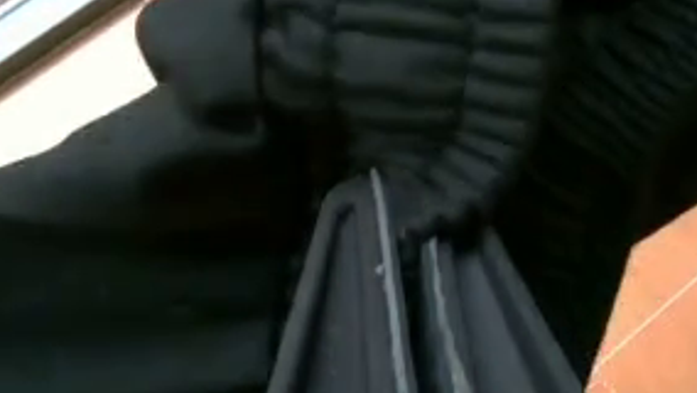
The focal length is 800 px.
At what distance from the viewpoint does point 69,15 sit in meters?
1.31

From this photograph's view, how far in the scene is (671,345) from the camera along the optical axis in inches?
47.33

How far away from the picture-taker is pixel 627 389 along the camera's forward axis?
1173 millimetres

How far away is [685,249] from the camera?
4.119ft
